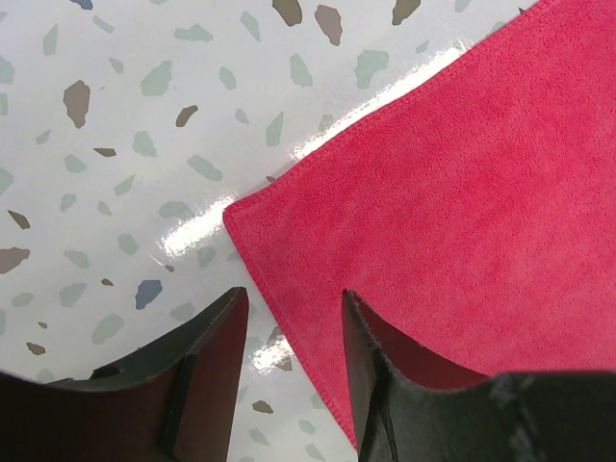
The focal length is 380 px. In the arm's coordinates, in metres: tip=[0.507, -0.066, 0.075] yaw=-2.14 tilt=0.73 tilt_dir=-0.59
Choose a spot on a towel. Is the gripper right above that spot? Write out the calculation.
Towel: pixel (460, 206)
Going straight down, the gripper lands at: (295, 267)
Gap right in the image ≈ 0.090 m
Gap up in the image ≈ 0.033 m
Image right, in the arm's axes = (cos(yaw), sin(yaw)) = (cos(-2.14), sin(-2.14)) = (-0.539, -0.842)
Image up, in the arm's axes = (-sin(yaw), cos(yaw)) = (0.842, -0.539)
Move = gap right · image right + gap up · image up = 0.090 · (-0.539, -0.842) + 0.033 · (0.842, -0.539) = (-0.021, -0.094) m
Goal = tip + move = (0.507, -0.066) + (-0.021, -0.094) = (0.486, -0.160) m
Length of the move = √((-0.021)² + (-0.094)²) = 0.096 m
Lined up (within 0.02 m)? 0.096 ≥ 0.02, so no
